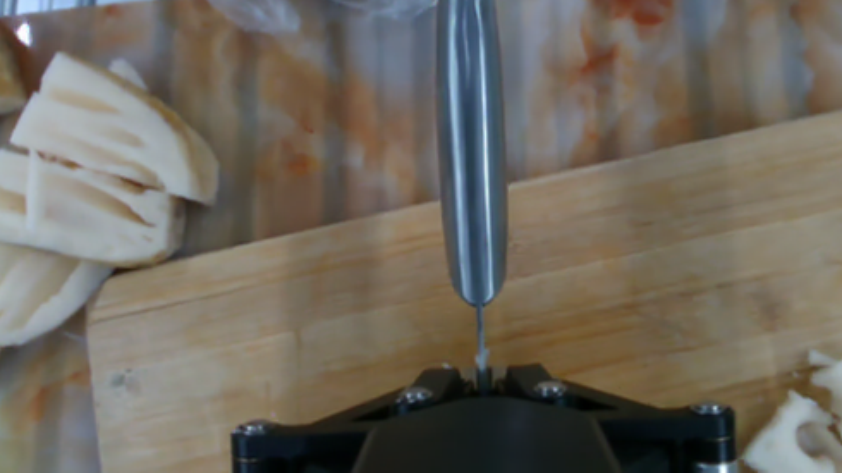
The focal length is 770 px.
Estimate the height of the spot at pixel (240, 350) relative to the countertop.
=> Its height is 19 millimetres.
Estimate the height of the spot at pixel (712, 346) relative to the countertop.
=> It's 17 millimetres up.
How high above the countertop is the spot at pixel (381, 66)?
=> Its height is 0 millimetres.
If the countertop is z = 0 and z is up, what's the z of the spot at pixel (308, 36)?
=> It's 0 millimetres up.
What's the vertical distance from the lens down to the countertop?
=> The camera is at 327 millimetres.
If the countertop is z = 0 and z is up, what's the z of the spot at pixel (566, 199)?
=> Its height is 18 millimetres.
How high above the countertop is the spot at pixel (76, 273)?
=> It's 30 millimetres up.
